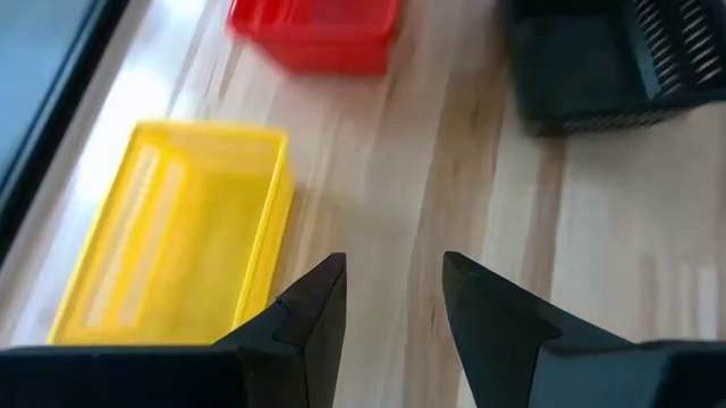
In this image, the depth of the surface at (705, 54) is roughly 22 cm.
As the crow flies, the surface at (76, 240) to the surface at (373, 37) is 29 cm.
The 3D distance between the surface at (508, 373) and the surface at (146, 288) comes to 28 cm.
